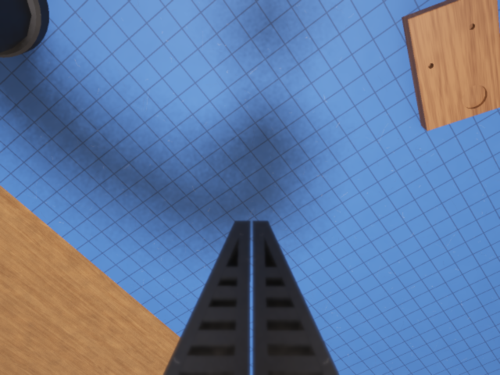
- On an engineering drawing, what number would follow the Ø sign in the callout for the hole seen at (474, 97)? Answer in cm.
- about 2.4 cm
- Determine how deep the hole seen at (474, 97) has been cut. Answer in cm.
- about 0.4 cm
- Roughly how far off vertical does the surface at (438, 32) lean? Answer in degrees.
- about 90 degrees
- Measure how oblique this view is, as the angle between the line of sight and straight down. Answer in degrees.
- about 29 degrees
